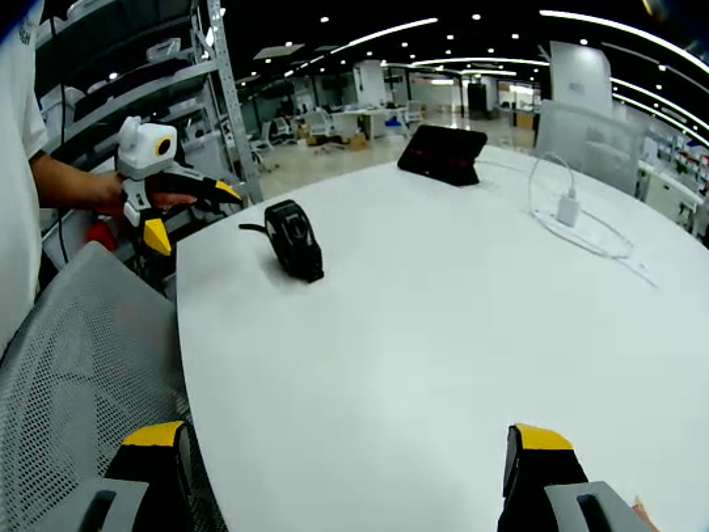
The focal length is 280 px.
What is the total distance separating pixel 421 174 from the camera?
0.633m

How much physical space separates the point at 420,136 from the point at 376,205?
34.3cm

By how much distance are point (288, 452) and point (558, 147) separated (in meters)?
1.264

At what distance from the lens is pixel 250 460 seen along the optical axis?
0.156m

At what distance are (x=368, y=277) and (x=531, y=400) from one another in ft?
0.705

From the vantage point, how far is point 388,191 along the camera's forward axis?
1.754 feet

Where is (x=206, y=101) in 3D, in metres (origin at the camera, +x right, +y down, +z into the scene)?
(-0.818, -0.948, 1.197)

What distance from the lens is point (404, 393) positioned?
195mm

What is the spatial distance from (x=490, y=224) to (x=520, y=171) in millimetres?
376

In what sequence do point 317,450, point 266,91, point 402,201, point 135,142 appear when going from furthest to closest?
1. point 266,91
2. point 402,201
3. point 135,142
4. point 317,450

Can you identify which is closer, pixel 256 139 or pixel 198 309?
pixel 198 309

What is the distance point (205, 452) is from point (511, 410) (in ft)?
0.797

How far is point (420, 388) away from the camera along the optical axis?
0.196m

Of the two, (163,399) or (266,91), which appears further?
(266,91)

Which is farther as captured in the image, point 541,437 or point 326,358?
point 326,358

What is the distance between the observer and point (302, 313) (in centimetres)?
28.2

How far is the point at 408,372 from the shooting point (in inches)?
8.26

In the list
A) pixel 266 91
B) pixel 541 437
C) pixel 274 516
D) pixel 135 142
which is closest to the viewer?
pixel 541 437

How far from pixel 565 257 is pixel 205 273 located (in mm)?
539

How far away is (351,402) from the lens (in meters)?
0.193

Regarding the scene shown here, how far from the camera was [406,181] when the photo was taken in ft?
1.893

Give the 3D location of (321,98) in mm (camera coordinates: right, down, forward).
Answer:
(-715, -3804, 5431)

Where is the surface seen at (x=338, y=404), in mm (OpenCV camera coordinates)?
(-12, 105, 193)
